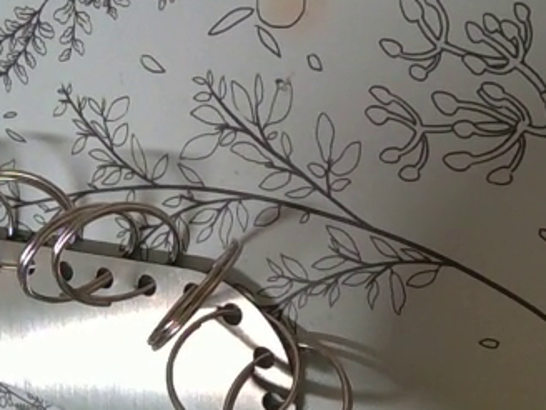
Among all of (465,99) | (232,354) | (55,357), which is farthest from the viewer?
(55,357)

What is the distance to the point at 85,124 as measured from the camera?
13.0 centimetres

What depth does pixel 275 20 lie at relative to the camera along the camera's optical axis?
0.109 m

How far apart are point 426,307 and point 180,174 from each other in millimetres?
51

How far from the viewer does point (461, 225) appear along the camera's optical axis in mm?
100

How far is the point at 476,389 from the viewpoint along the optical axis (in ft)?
0.335

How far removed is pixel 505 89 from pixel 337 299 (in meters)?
0.044

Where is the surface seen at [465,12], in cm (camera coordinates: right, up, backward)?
(2.9, 2.9, -9.5)

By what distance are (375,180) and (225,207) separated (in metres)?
0.029

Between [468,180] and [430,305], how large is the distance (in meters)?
0.021

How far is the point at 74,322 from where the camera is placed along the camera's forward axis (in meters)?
0.137

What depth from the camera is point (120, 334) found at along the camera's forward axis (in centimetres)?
13.1

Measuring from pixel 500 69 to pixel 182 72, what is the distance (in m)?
0.056

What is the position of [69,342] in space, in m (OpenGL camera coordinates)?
(-0.042, -0.029, -0.138)

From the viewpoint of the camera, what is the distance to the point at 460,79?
3.81 inches

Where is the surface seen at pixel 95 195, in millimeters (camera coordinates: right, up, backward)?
(-35, 2, -131)

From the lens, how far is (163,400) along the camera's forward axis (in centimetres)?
13.0

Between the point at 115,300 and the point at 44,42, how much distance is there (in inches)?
2.09

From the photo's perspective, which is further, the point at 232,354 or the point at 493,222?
the point at 232,354

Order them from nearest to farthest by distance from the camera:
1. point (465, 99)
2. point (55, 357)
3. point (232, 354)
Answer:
1. point (465, 99)
2. point (232, 354)
3. point (55, 357)

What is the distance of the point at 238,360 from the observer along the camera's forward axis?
0.120 metres

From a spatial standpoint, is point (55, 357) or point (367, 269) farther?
point (55, 357)

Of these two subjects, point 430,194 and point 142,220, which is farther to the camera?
point 142,220
